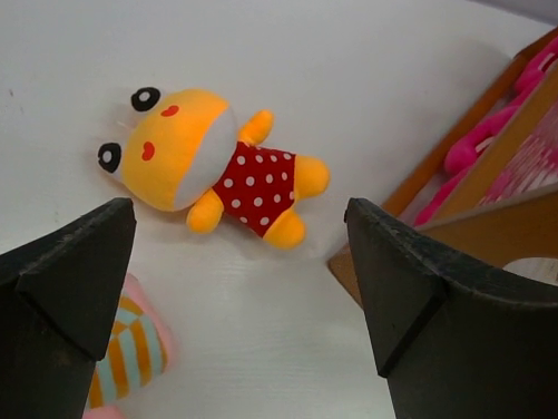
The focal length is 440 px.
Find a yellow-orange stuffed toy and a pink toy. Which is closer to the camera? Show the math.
Yellow-orange stuffed toy: pixel (188, 156), depth ≈ 36.5 cm
Pink toy: pixel (525, 79), depth ≈ 59.3 cm
Compare the depths: 36.5 < 59.3
Closer to the camera: yellow-orange stuffed toy
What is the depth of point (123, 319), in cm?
31.1
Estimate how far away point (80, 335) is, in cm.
10.3
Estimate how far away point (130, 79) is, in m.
0.457
